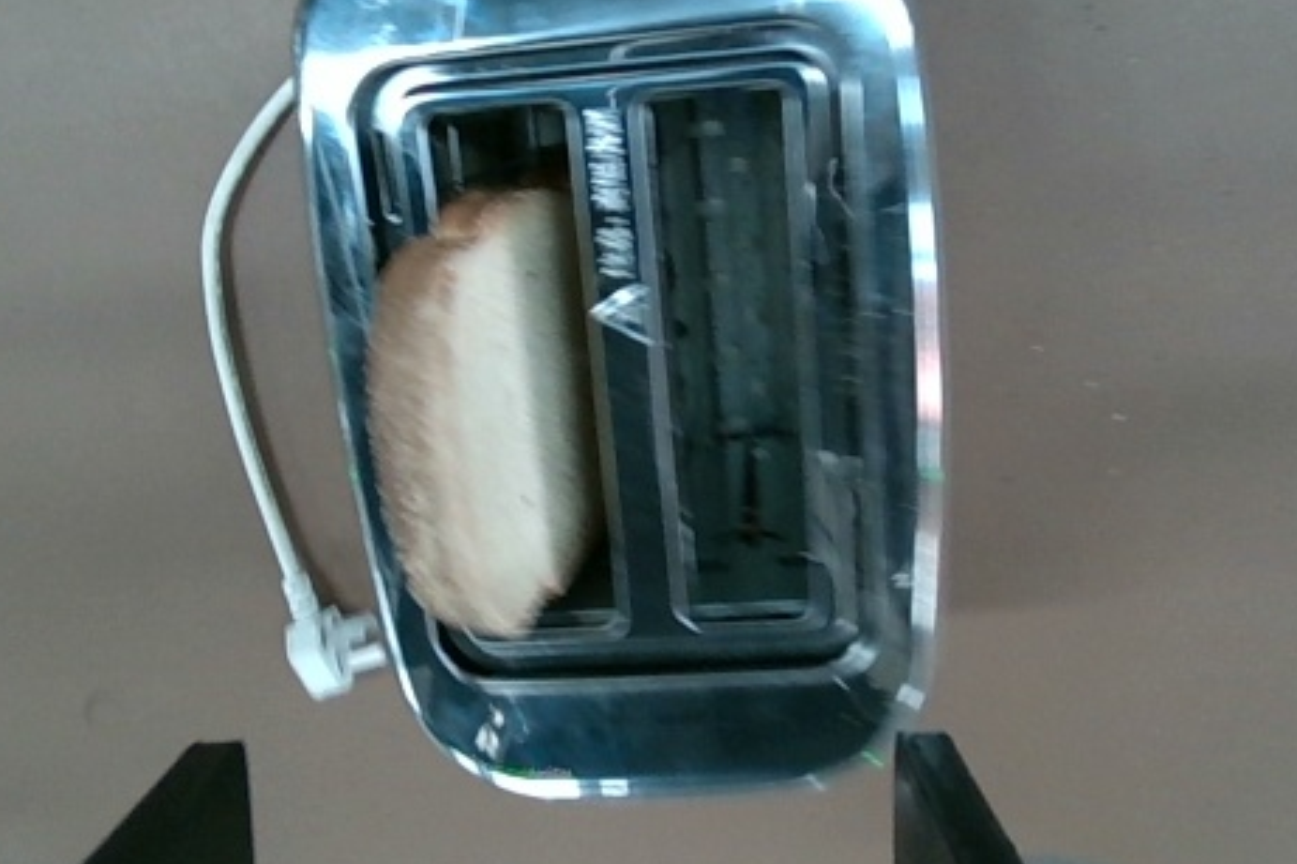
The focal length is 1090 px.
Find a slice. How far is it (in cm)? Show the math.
Location: (479, 344)
Opposite edges: (459, 199), (502, 633)
Span in pixels = sqrt((502 - 459)^2 + (633 - 199)^2) = 436 px
True span: about 10.4 cm
Depth = focal length * true span / span in pixels = 1090 * 10.4 / 436 = 26.0 cm
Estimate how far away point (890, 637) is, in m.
0.285
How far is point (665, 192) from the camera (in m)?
0.264
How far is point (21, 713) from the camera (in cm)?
53.2
